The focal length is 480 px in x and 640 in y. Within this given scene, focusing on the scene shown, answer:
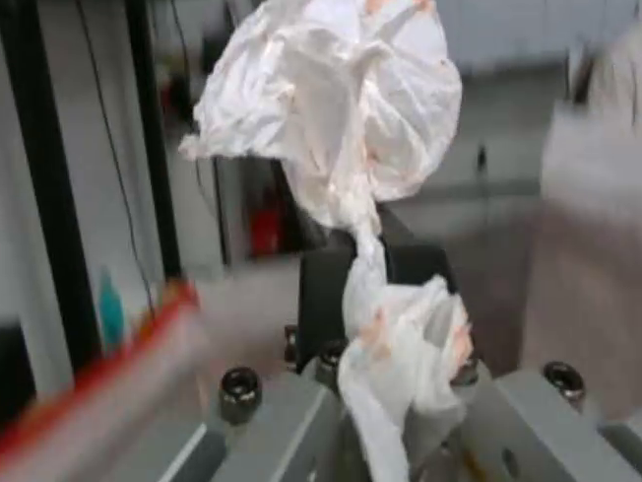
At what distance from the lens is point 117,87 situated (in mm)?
1186

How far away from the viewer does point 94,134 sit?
1077 millimetres

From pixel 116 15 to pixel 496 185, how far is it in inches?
92.73

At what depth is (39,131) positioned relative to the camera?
0.72 meters

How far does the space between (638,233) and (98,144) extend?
111.7 cm

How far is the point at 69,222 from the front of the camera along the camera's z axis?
77.9 centimetres

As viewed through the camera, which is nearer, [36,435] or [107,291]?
[36,435]

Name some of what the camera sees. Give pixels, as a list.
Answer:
- tissue (341,103)

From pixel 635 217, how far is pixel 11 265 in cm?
86.6

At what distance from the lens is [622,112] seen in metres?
1.57

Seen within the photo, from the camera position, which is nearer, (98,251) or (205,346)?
(205,346)

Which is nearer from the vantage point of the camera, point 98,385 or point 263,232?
point 98,385

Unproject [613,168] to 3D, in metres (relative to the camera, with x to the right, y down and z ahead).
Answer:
(0.118, -0.022, 0.193)

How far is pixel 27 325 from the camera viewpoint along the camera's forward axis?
81.6 centimetres

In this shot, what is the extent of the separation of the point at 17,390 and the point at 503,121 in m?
2.69

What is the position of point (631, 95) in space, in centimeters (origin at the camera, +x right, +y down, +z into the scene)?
(103.5, -36.4, 159.1)

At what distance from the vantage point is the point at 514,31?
2.50 metres

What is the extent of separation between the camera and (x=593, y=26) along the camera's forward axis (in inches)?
100.08
